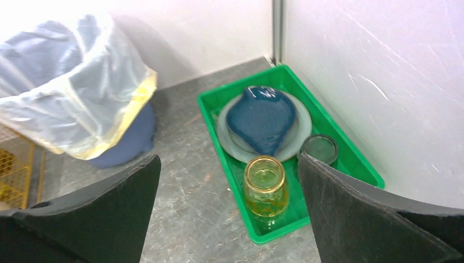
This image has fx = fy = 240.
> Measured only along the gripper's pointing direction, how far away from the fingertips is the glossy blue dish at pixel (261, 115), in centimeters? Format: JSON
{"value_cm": 30.1}
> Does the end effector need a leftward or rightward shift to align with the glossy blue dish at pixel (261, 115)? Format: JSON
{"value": "right"}
